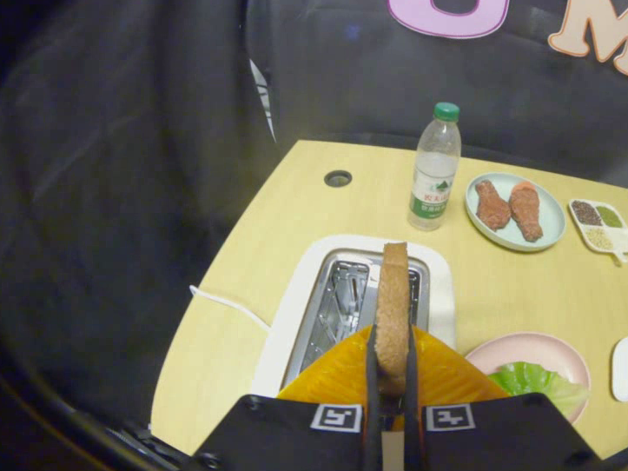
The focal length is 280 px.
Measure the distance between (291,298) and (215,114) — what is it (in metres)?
0.592

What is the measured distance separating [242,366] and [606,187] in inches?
37.38

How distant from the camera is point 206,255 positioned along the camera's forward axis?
0.744 meters

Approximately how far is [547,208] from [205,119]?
0.790 meters

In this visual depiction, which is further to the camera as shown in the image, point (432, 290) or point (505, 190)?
point (505, 190)

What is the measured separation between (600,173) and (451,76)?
0.580m

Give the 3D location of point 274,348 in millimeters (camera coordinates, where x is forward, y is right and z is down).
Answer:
(181, -32, 87)

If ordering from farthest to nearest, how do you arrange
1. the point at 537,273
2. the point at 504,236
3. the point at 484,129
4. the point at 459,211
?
the point at 484,129
the point at 459,211
the point at 504,236
the point at 537,273

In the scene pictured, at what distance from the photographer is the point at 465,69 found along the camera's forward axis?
499 mm

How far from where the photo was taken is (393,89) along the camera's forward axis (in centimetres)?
61.0

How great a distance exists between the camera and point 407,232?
45.4 centimetres

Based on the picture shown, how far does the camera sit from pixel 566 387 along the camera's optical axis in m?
0.186

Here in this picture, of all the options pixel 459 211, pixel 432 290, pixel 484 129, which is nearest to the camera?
pixel 432 290

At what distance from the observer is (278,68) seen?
62.6 centimetres

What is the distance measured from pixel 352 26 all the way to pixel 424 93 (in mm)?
276

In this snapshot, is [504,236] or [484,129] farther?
[484,129]

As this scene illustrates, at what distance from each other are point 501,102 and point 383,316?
0.718m

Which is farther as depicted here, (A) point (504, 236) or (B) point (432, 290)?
(A) point (504, 236)

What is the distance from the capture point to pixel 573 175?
1.843 ft

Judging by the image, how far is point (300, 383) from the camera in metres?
0.094

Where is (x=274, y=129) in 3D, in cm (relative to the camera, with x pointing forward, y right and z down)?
(78.6, -13.2, -35.0)

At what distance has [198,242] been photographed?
28.12 inches

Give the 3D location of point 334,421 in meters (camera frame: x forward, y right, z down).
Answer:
(0.064, 0.000, 0.060)
